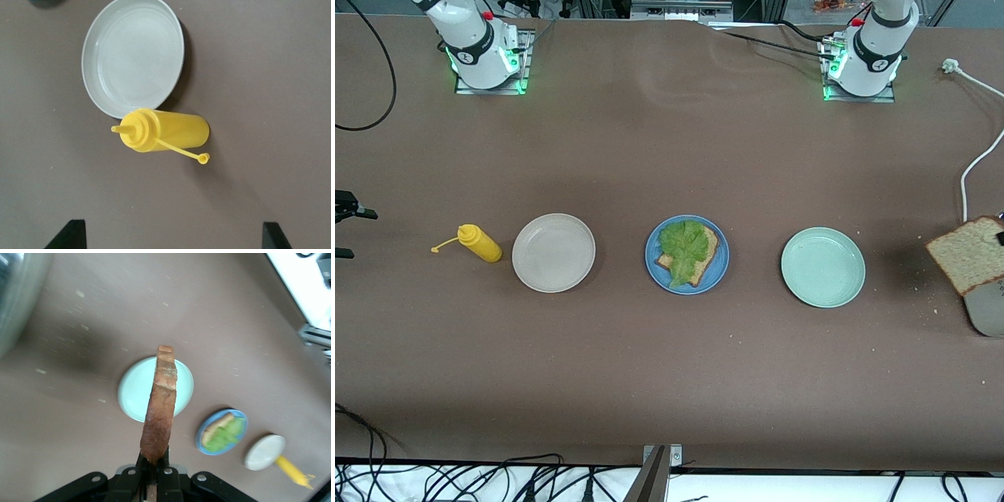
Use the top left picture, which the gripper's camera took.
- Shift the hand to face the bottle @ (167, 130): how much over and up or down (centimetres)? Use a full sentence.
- Before approaching the bottle @ (167, 130), the arm must first move 1.9 centimetres to the left and 2.7 centimetres up.
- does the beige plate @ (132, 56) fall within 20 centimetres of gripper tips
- no
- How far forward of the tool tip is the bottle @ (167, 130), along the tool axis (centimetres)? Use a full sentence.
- The approach-axis offset between the TCP and the bottle @ (167, 130) is 16.7 centimetres.
